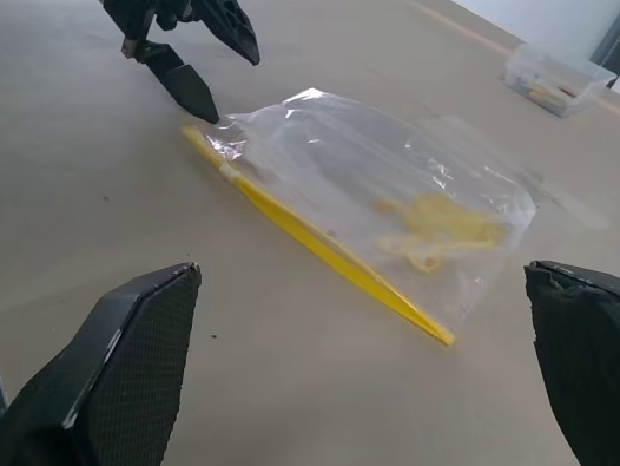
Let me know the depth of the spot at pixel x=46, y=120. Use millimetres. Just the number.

294

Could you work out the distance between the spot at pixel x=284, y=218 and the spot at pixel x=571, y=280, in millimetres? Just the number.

204

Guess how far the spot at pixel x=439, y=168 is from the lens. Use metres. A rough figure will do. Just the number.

0.36

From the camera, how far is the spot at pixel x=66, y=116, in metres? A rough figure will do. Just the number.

0.30

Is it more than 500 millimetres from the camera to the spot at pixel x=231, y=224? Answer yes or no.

no

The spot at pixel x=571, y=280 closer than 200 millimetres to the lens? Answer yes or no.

yes

